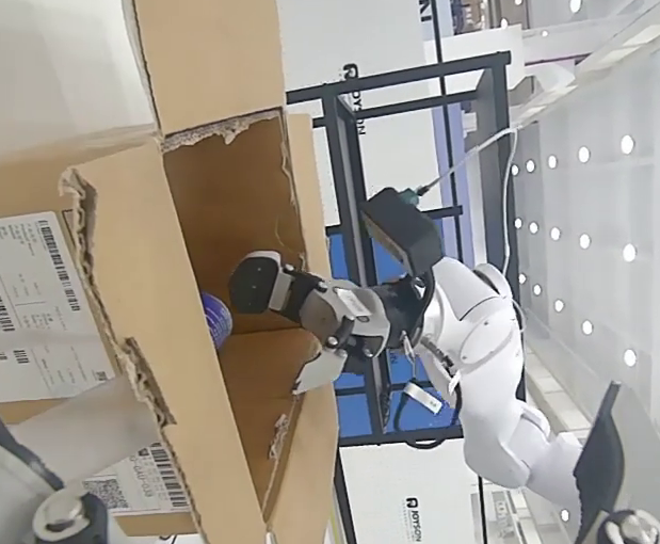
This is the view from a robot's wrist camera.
I wonder if the spot at 21,385 is further away from the camera than the spot at 606,145. Return a boolean.

false

I wonder if the box at 29,273 is further away from the camera than the spot at 230,349. Return a boolean.

false

I wonder if the spot at 578,293 is further away from the camera than the spot at 497,169. Return a boolean.

true

I wonder if the spot at 633,2 is further away from the camera than the spot at 556,382. Return a boolean.

false

